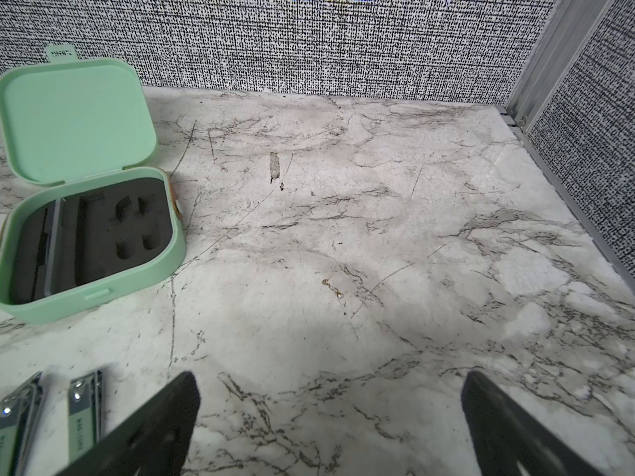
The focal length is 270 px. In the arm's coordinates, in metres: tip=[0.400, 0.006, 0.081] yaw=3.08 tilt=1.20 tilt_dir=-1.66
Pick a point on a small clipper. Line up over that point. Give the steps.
Small clipper: pixel (84, 397)
Where the gripper would land: (326, 428)
Offset right in the picture ≈ -0.126 m
Offset up in the picture ≈ 0.010 m
Picture right, in the arm's axes = (cos(yaw), sin(yaw)) = (cos(3.08), sin(3.08)) = (-0.998, 0.062)
Picture up, in the arm's axes = (-sin(yaw), cos(yaw)) = (-0.062, -0.998)
Move = offset right × picture right + offset up × picture up = -0.126 × (-0.998, 0.062) + 0.010 × (-0.062, -0.998) = (0.125, -0.018) m
Target = tip + move = (0.400, 0.006) + (0.125, -0.018) = (0.525, -0.012) m
Distance to move = √(0.125² + (-0.018)²) = 0.126 m
Already lined up (within 0.02 m)? 0.126 ≥ 0.02, so no
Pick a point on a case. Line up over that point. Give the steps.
Case: pixel (78, 132)
Where the gripper would land: (326, 428)
Offset right in the picture ≈ -0.206 m
Offset up in the picture ≈ 0.179 m
Picture right, in the arm's axes = (cos(yaw), sin(yaw)) = (cos(3.08), sin(3.08)) = (-0.998, 0.062)
Picture up, in the arm's axes = (-sin(yaw), cos(yaw)) = (-0.062, -0.998)
Move = offset right × picture right + offset up × picture up = -0.206 × (-0.998, 0.062) + 0.179 × (-0.062, -0.998) = (0.194, -0.191) m
Target = tip + move = (0.400, 0.006) + (0.194, -0.191) = (0.594, -0.185) m
Distance to move = √(0.194² + (-0.191)²) = 0.272 m
Already lined up (within 0.02 m)? 0.272 ≥ 0.02, so no
